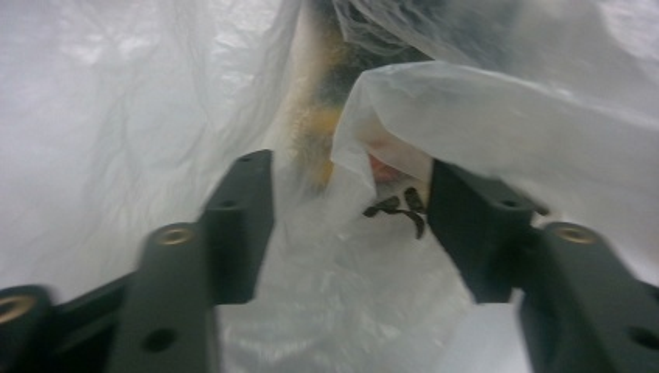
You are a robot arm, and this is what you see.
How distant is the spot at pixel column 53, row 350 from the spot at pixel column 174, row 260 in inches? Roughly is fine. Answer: 1 in
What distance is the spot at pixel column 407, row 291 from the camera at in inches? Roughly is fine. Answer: 6 in
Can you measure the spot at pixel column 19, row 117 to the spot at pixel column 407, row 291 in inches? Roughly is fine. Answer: 8 in
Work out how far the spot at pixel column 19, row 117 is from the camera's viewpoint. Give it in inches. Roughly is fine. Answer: 7 in
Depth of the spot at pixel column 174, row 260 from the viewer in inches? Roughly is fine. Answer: 3 in
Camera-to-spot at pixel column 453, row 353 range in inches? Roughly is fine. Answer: 5 in
